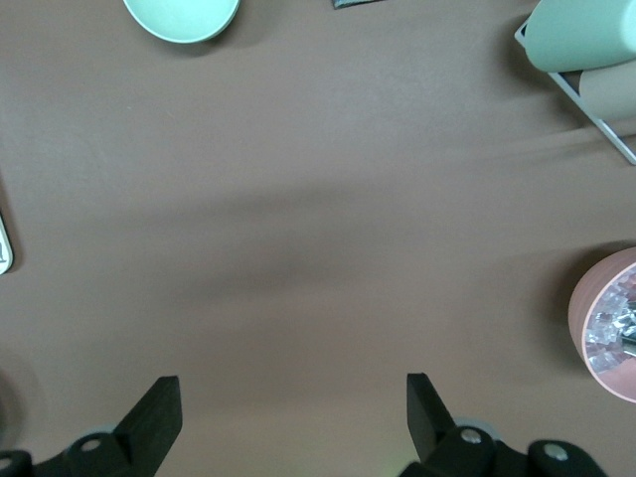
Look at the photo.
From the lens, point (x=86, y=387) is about 24 inches away.
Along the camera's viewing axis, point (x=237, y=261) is 21 inches out.
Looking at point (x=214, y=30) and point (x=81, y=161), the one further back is point (x=81, y=161).
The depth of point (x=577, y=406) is 22 inches.
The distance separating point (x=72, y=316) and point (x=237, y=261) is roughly 11 inches.
